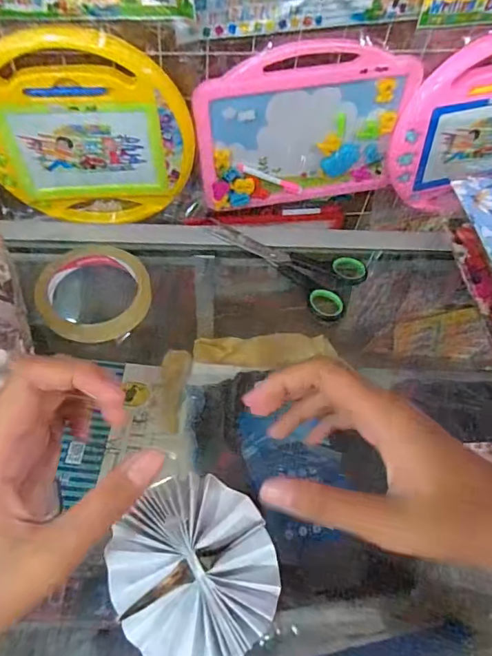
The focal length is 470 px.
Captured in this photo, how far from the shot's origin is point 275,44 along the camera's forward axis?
57.2cm

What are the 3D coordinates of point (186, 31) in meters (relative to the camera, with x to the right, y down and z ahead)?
(-0.068, -0.340, 0.541)

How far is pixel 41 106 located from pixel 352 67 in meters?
0.39

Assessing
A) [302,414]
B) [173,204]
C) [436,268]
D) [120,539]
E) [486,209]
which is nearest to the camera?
[302,414]

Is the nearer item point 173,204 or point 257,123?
point 257,123

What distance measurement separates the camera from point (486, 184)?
0.47 metres

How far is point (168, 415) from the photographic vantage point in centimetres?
57.2

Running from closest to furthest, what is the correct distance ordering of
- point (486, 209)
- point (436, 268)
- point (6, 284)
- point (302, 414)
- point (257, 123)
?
point (302, 414) → point (6, 284) → point (486, 209) → point (436, 268) → point (257, 123)

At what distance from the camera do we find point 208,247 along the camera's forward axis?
468 mm

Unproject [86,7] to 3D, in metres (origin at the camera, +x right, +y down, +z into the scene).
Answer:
(-0.174, -0.349, 0.515)

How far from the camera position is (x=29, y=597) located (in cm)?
18.1

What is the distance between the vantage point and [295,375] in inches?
9.36

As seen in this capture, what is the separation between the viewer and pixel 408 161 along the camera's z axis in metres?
0.71

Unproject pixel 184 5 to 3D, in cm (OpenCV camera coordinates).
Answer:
(-6.6, -34.3, 50.3)

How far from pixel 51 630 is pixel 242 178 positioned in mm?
594

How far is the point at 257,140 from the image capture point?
0.67 m

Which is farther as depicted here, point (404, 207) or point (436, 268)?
point (404, 207)

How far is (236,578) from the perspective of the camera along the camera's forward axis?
284 mm

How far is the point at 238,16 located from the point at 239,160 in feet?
0.61

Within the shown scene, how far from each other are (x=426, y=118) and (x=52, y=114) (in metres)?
0.50

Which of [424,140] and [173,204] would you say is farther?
[173,204]

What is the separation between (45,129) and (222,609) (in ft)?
1.92

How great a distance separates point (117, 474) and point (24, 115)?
0.55 meters
